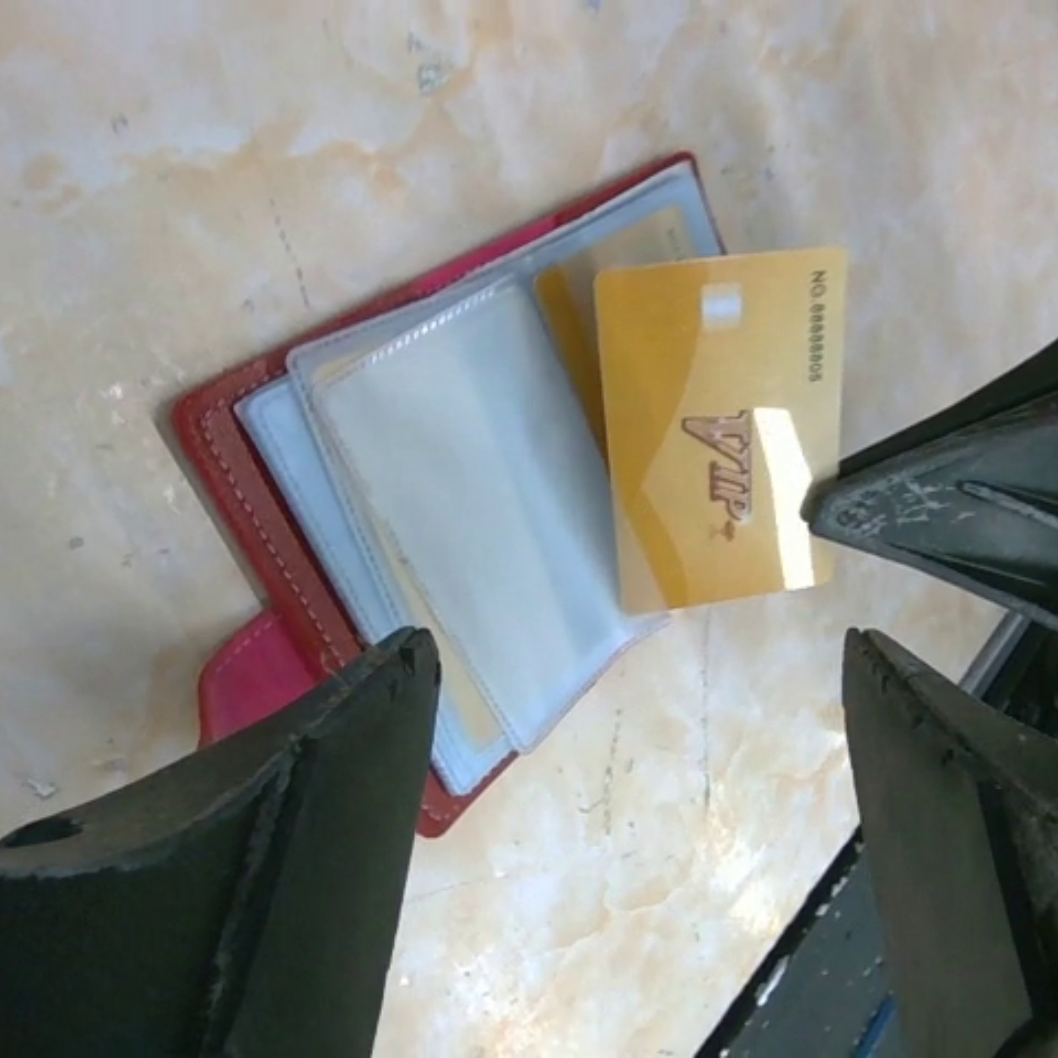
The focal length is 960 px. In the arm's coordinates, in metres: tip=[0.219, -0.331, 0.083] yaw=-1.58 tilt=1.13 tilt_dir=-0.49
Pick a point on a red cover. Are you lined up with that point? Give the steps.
Red cover: pixel (214, 446)
Going straight down, the gripper lands at: (397, 634)
Offset right in the picture ≈ -0.042 m
Offset up in the picture ≈ 0.035 m
Picture right, in the arm's axes = (cos(yaw), sin(yaw)) = (cos(-1.58), sin(-1.58)) = (-0.009, -1.000)
Picture up, in the arm's axes = (-sin(yaw), cos(yaw)) = (1.000, -0.009)
Move = offset right × picture right + offset up × picture up = -0.042 × (-0.009, -1.000) + 0.035 × (1.000, -0.009) = (0.035, 0.042) m
New position = tip + move = (0.219, -0.331) + (0.035, 0.042) = (0.254, -0.289) m
Length of the move = √(0.035² + 0.042²) = 0.055 m
Lined up (within 0.02 m)? 0.055 ≥ 0.02, so no
